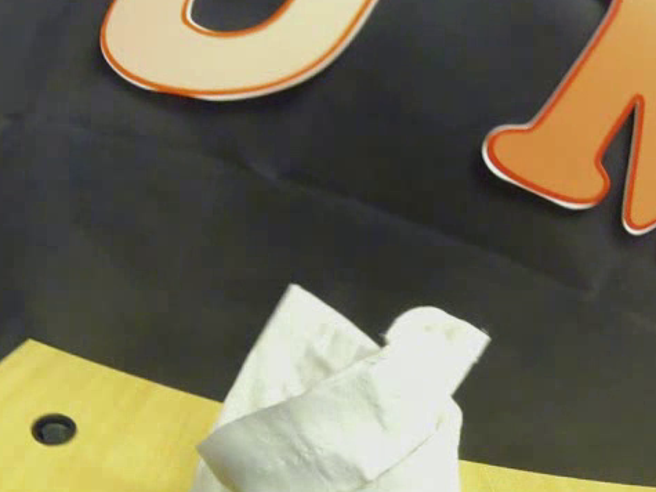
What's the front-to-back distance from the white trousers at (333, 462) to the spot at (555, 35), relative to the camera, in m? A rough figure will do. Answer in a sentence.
I'd say 0.24 m.
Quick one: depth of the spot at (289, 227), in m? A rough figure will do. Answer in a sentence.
I'd estimate 0.45 m.
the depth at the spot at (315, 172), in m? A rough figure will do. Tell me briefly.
Somewhere near 0.43 m.
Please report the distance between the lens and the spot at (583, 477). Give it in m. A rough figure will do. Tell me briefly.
Maybe 0.51 m.
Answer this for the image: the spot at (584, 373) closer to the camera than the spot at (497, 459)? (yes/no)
yes
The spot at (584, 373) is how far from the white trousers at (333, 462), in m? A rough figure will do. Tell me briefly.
Around 0.48 m, point to point.
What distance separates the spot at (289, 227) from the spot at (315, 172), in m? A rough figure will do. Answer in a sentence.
I get 0.07 m.
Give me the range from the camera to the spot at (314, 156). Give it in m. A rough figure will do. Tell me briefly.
About 0.43 m.
